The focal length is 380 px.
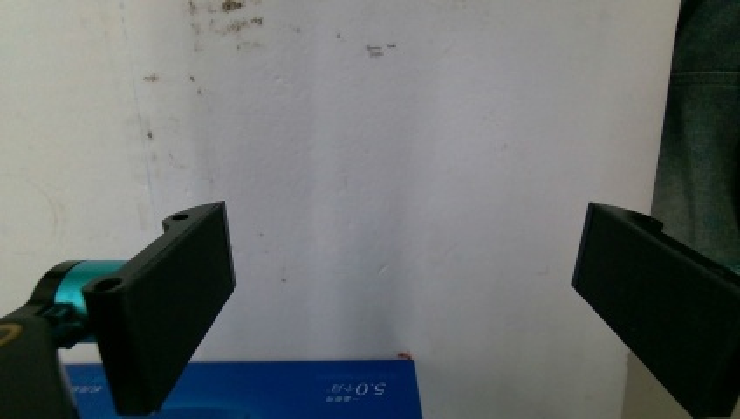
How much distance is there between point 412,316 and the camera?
0.243m

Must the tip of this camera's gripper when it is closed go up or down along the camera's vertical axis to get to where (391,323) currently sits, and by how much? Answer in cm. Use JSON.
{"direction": "down", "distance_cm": 6.6}

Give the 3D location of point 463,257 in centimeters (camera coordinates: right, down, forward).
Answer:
(5.7, 2.9, 23.3)

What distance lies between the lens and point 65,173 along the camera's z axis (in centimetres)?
22.6

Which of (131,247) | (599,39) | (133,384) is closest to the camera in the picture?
(133,384)

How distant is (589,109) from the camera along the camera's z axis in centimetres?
21.2

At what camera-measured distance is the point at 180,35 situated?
20.7 centimetres

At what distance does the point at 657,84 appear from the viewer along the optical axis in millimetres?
209

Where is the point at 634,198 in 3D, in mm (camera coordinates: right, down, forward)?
(157, -7, 223)

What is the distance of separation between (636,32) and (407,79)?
12.6 cm

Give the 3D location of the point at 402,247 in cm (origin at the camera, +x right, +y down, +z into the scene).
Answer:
(2.0, 2.3, 23.2)

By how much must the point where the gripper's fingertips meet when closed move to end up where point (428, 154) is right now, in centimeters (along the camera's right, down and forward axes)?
(2.4, -3.9, 10.6)

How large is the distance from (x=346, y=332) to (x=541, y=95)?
0.608 ft

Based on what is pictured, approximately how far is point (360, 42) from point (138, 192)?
0.519 feet

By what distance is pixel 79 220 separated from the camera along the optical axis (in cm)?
23.2

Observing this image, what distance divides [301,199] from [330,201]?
0.018 metres

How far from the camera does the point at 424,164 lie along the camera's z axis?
0.724ft

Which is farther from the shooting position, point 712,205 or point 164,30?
point 712,205

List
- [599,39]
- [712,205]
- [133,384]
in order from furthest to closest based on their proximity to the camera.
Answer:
1. [712,205]
2. [599,39]
3. [133,384]

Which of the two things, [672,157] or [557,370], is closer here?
[557,370]

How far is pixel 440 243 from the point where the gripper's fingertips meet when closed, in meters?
0.123

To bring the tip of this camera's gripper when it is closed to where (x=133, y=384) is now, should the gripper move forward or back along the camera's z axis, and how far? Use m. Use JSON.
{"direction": "back", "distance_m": 0.048}

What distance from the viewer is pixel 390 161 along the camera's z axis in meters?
0.220

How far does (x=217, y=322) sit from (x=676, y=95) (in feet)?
1.352

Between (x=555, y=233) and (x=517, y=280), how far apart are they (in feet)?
0.121

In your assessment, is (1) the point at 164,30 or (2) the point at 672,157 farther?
(2) the point at 672,157

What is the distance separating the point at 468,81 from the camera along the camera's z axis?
21.0cm
